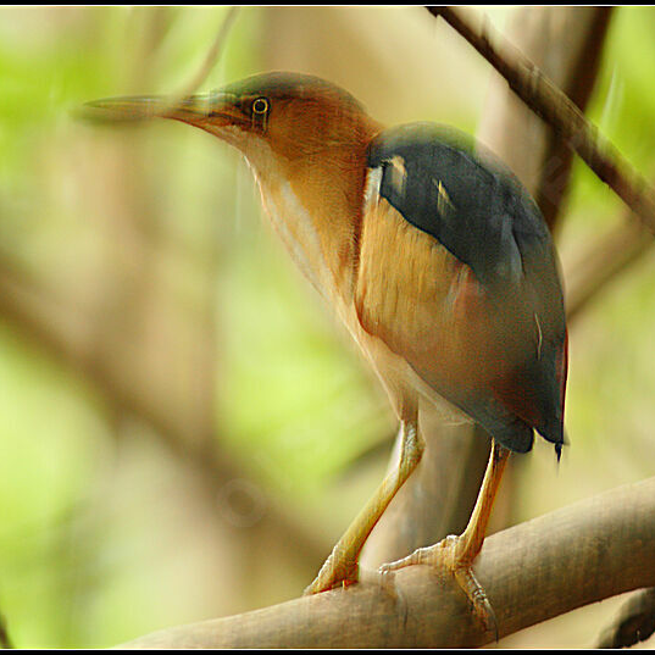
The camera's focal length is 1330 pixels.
(1) Is the bird less than 24 centimetres away from where the picture was taken?
Solution: No.
(2) How far does the camera sit from the diagonal branch at (561, 558)? Reply in plain English.
Solution: The distance between the lens and the diagonal branch at (561, 558) is 46.2 centimetres.
(3) Where along the depth axis is the spot at pixel (315, 490), counting from the camera? Reply in plain English.
Solution: The distance between the lens and the spot at pixel (315, 490) is 48.4 centimetres.
(4) For this image, is the spot at pixel (339, 53) less than 40 centimetres away from the camera?
Solution: No.
(5) How far into the scene is the spot at pixel (357, 134), counting from the camera? Reply in plain English.
Solution: The depth at the spot at pixel (357, 134) is 46.8 centimetres.
(6) Length of the straight line joining the diagonal branch at (561, 558) and the bird at (404, 277)? Reply in plain English.
Solution: The segment joining the diagonal branch at (561, 558) and the bird at (404, 277) has a length of 11.2 centimetres.
(7) Compute the depth of the spot at pixel (287, 117) in camera coordinates. Reply in plain English.
Solution: The distance from the camera to the spot at pixel (287, 117) is 46.3 centimetres.
(8) How long would a straight line from the spot at pixel (357, 134) to the spot at pixel (339, 53) be? Reply in plain English.
Solution: A string stretched from the spot at pixel (357, 134) to the spot at pixel (339, 53) would measure 3.8 centimetres.
